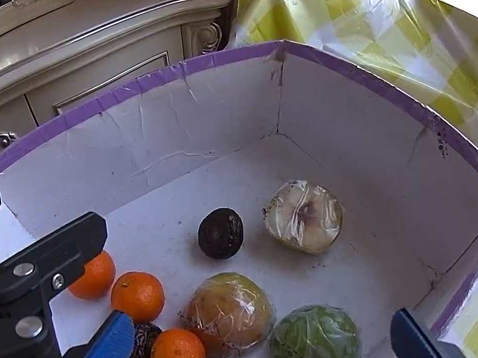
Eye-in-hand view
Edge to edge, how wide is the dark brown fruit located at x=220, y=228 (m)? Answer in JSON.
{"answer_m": 0.037}
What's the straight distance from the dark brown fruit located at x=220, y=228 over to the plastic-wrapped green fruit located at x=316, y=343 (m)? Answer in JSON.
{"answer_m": 0.116}
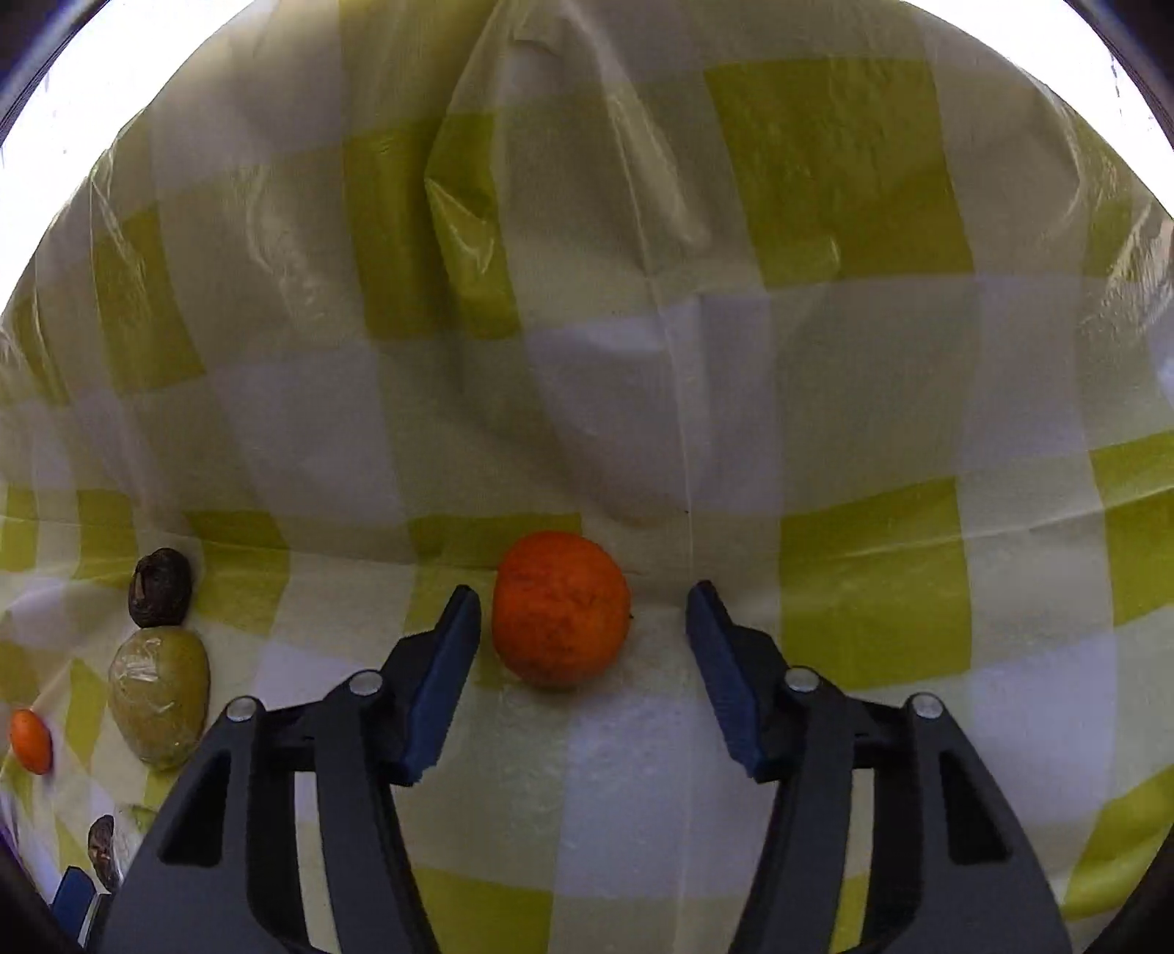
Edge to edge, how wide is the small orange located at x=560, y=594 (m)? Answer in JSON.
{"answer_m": 0.033}
